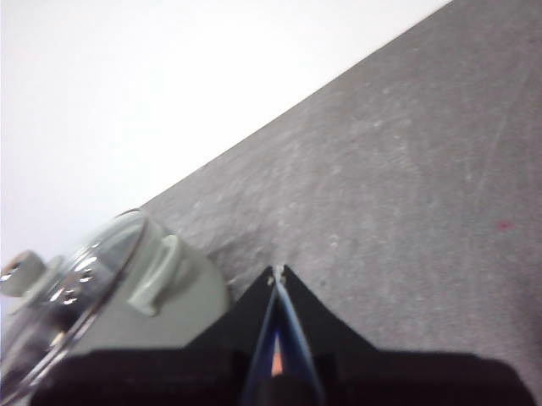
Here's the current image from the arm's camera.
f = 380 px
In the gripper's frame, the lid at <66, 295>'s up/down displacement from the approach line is 17 cm down.
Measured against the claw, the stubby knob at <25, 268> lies left.
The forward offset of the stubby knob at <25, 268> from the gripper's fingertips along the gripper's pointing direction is 19 cm.
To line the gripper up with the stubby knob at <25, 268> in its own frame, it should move 23 cm to the left and 11 cm down.
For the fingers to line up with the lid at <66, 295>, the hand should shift 23 cm to the left.
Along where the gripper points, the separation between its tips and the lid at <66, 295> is 23 cm.
